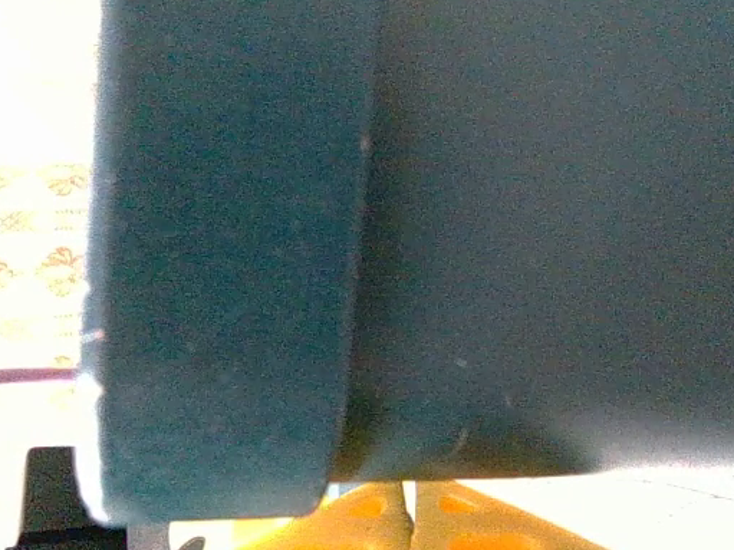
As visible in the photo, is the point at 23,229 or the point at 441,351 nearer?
the point at 441,351

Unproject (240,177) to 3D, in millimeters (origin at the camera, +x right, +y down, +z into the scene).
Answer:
(-9, -7, 43)

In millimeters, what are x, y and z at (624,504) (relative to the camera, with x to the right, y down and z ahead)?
(59, 53, 124)

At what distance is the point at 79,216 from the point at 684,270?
0.829 metres

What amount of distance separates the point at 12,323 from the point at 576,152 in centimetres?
80.4

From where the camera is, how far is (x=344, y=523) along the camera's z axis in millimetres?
74

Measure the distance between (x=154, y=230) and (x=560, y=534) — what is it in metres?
0.060

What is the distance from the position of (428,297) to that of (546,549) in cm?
3.8

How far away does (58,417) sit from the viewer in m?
0.683

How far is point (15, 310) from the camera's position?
714 millimetres

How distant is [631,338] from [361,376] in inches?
1.02

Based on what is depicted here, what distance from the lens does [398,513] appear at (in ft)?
0.249

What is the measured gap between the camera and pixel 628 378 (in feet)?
0.173

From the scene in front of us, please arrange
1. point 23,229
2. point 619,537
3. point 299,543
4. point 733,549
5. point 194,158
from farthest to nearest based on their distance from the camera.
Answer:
1. point 23,229
2. point 619,537
3. point 733,549
4. point 299,543
5. point 194,158

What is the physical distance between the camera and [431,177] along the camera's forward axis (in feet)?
0.154

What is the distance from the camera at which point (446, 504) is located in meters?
0.078

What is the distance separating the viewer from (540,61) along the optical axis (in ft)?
0.152

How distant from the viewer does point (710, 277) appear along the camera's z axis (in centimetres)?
5.1

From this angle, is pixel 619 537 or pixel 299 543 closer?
pixel 299 543

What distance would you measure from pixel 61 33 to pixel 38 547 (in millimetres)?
643

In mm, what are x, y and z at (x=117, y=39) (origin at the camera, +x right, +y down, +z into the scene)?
(-17, -16, 39)

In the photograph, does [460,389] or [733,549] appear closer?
[460,389]

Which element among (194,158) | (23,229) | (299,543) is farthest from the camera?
(23,229)
